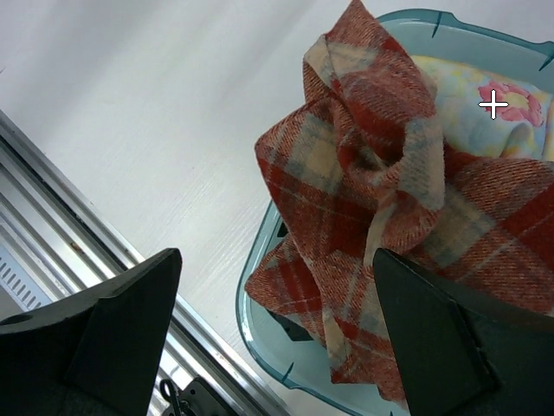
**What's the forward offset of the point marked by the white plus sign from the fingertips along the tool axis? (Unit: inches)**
5.1

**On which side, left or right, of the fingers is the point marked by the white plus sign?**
right

